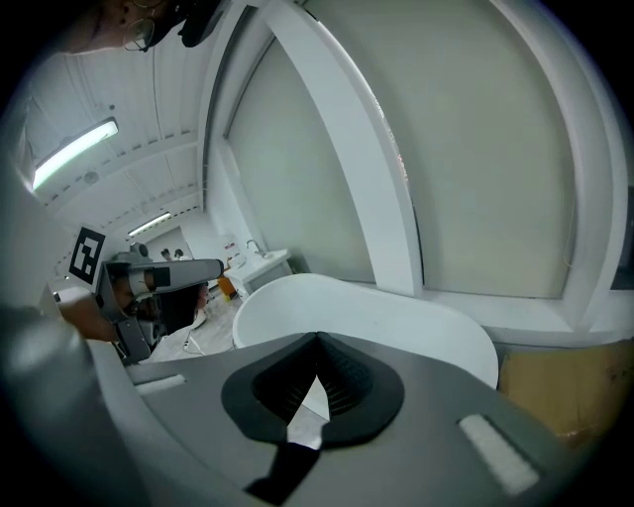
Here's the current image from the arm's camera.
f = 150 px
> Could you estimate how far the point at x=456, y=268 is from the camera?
approx. 23.8 in
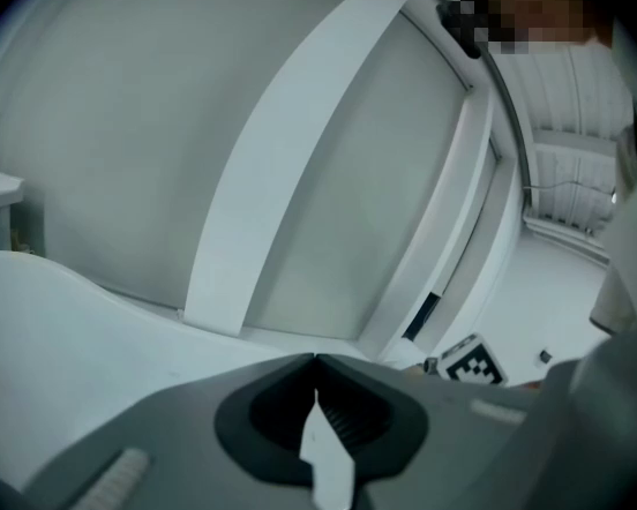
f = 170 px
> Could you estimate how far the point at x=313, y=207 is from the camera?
approx. 28.8 in
